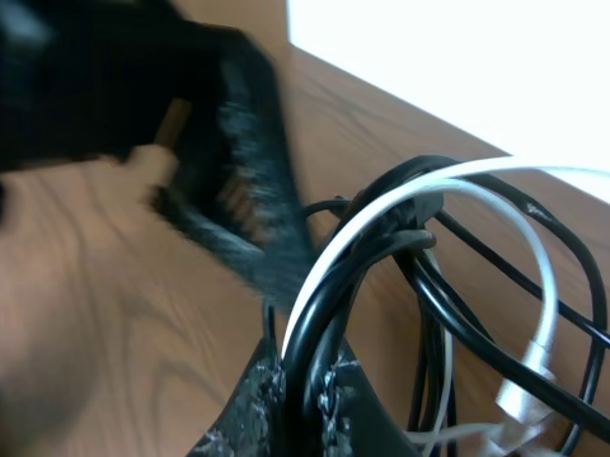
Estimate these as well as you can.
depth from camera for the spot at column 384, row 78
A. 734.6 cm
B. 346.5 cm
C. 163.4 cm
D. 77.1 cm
D
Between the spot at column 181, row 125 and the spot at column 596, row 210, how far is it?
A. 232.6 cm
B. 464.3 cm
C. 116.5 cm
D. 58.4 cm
D
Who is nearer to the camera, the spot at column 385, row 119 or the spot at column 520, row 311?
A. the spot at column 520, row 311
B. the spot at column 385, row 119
A
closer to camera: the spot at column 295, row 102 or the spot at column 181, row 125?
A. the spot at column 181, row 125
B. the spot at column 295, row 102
A
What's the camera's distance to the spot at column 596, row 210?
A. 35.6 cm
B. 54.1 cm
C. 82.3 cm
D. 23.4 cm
B
